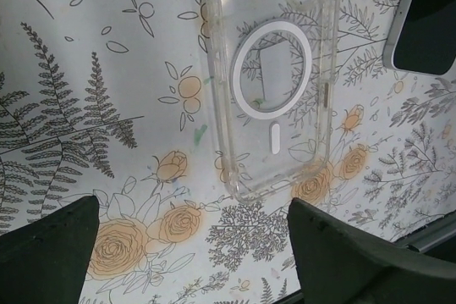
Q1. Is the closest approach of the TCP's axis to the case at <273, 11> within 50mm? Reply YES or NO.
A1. NO

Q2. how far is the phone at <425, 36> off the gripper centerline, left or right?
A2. Right: 162mm

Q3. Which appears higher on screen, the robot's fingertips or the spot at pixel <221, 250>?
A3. The robot's fingertips

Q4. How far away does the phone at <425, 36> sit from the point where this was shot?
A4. Roughly 227mm

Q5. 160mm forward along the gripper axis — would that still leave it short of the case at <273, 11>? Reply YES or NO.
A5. NO

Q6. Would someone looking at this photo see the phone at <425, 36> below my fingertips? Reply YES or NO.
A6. NO

